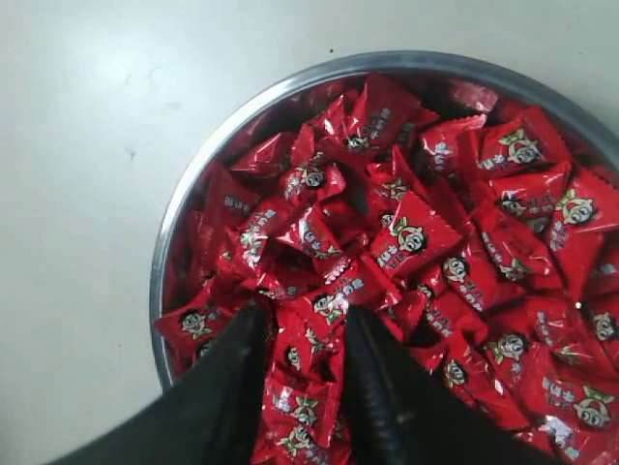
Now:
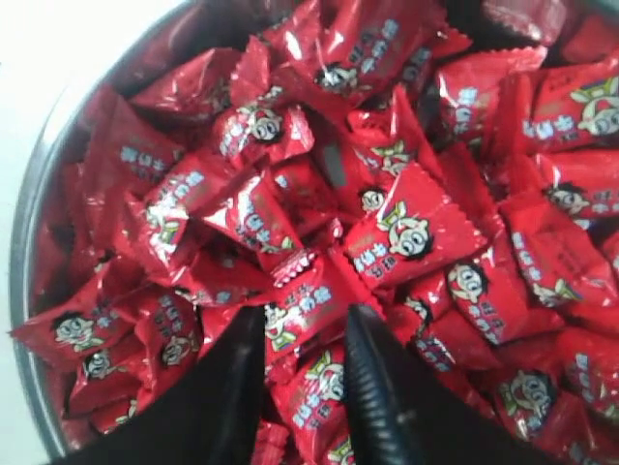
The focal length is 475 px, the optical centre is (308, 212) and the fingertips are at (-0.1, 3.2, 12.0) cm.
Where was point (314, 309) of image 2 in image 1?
[352, 292]
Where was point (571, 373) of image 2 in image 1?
[536, 328]
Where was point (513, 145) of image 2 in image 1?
[473, 176]
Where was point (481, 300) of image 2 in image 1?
[466, 280]
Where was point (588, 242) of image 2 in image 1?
[530, 233]
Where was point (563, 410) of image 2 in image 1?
[535, 355]
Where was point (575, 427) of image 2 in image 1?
[544, 366]
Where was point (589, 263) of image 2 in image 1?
[531, 246]
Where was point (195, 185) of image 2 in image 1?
[271, 217]
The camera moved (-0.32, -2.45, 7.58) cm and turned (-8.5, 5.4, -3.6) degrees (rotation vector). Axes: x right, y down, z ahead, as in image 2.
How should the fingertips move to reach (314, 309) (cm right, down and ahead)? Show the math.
Same point in image 1: (352, 292)
Lens distortion: small
Without the rotation = (352, 292) rotated by (8.5, -5.4, 3.6) degrees = (304, 222)
Shift in y = 222 − 309 = -87 px
Pixels from centre = 222 − 212 = 10 px
Depth = (focal length × move down − pixels from centre × move ahead) / shift = (475 × (-2.45) − 10 × 7.58) / (-87) = (-1163.75 − 75.8) / (-87) = -1239.55 / (-87) = 14.2 cm
Right of the camera = (x − centre x) × depth / focal length = (314 − 308) × 14.2 / 475 = 0.2 cm
Down from the camera = (y − centre y) × depth / focal length = (309 − 212) × 14.2 / 475 = 2.9 cm
From the fingertips = (right, down, depth) − fingertips = (0.2, 2.9, 14.2) − (-0.1, 3.2, 12.0) = (0.3, -0.3, 2.2) cm
Between the fingers? no
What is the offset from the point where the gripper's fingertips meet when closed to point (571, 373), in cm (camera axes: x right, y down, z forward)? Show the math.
Same point in image 1: (536, 328)
Lens distortion: small
Without the rotation = (536, 328) rotated by (8.5, -5.4, 3.6) degrees = (473, 264)
Shift in y = 264 − 373 = -109 px
Pixels from centre = 264 − 212 = 52 px
Depth = (focal length × move down − pixels from centre × move ahead) / shift = (475 × (-2.45) − 52 × 7.58) / (-109) = (-1163.75 − 394.16) / (-109) = -1557.91 / (-109) = 14.3 cm
Right of the camera = (x − centre x) × depth / focal length = (571 − 308) × 14.3 / 475 = 7.9 cm
Down from the camera = (y − centre y) × depth / focal length = (373 − 212) × 14.3 / 475 = 4.8 cm
From the fingertips = (right, down, depth) − fingertips = (7.9, 4.8, 14.3) − (-0.1, 3.2, 12.0) = (8.0, 1.6, 2.3) cm
Between the fingers? no
